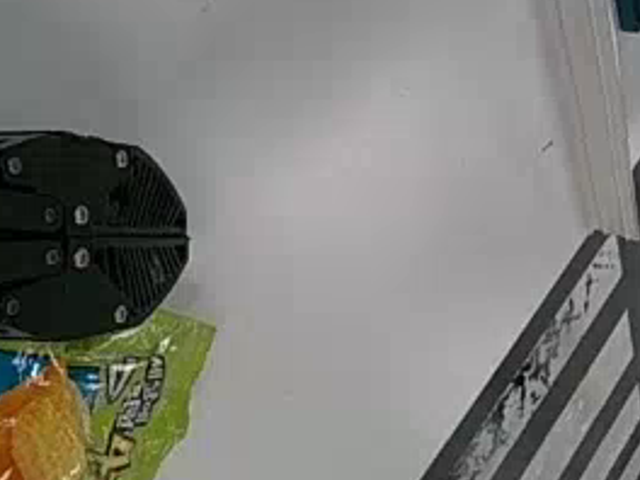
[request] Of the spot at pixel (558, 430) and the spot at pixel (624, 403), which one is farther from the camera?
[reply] The spot at pixel (624, 403)
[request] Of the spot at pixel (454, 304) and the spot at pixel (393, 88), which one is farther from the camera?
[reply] The spot at pixel (454, 304)
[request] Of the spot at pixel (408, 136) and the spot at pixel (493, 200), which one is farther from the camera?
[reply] The spot at pixel (493, 200)
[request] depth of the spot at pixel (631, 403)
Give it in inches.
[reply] 140.4 inches
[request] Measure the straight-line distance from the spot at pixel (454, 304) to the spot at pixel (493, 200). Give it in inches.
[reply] 3.2 inches
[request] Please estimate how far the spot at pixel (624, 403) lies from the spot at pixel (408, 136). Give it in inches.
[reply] 153.8 inches
